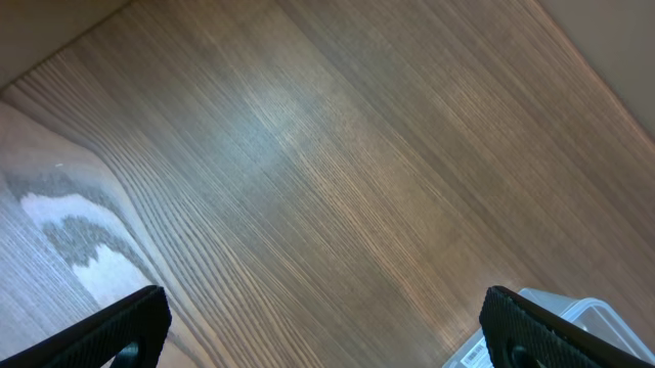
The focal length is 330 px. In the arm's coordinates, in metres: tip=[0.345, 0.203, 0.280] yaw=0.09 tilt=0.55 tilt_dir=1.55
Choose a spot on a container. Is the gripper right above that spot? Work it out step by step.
Container: at (590, 313)
Going straight down, the gripper lands at: (309, 237)
Gap right in the image ≈ 0.270 m
Gap up in the image ≈ -0.066 m
Image right, in the arm's axes = (cos(yaw), sin(yaw)) = (cos(0.09), sin(0.09)) = (0.996, 0.090)
Image up, in the arm's axes = (-sin(yaw), cos(yaw)) = (-0.090, 0.996)
Move = gap right × image right + gap up × image up = 0.270 × (0.996, 0.090) + (-0.066) × (-0.090, 0.996) = (0.275, -0.041) m
New position = tip + move = (0.345, 0.203) + (0.275, -0.041) = (0.620, 0.162) m
Distance to move = √(0.275² + (-0.041)²) = 0.278 m
Lined up (within 0.02 m)? 0.278 ≥ 0.02, so no
